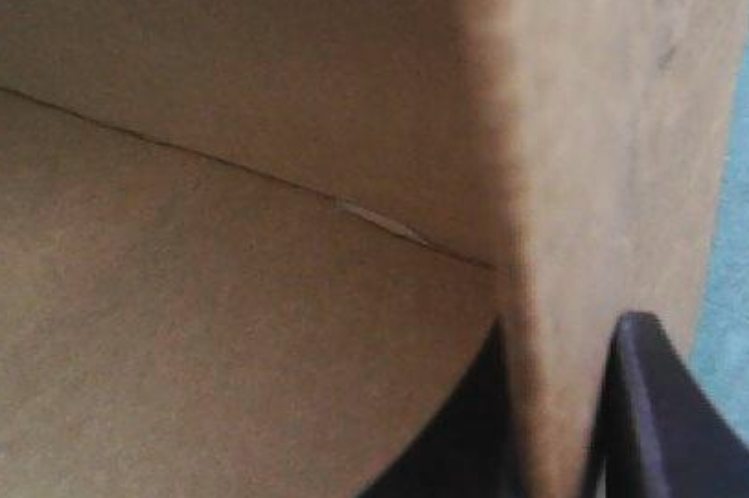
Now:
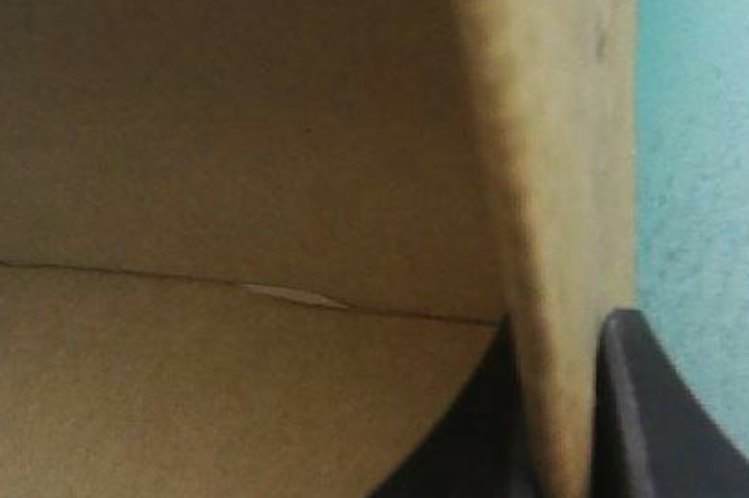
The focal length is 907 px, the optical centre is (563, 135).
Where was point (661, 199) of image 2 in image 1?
out of view
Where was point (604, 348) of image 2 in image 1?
on the gripper
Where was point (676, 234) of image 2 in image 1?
out of view
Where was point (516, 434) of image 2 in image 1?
on the gripper
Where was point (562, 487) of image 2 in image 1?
on the gripper
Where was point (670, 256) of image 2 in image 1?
out of view
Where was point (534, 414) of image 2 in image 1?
on the gripper
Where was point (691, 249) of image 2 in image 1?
out of view
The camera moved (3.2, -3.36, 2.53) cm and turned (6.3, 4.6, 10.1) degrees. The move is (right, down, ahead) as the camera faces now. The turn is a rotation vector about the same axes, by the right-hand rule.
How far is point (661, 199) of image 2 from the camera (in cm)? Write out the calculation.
Match in image 1: out of view, so can't triangulate
Estimated depth ≈ 26.7 cm
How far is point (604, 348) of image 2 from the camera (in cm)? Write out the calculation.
Match in image 1: it moves with the camera, so can't triangulate
Estimated depth ≈ 10.5 cm
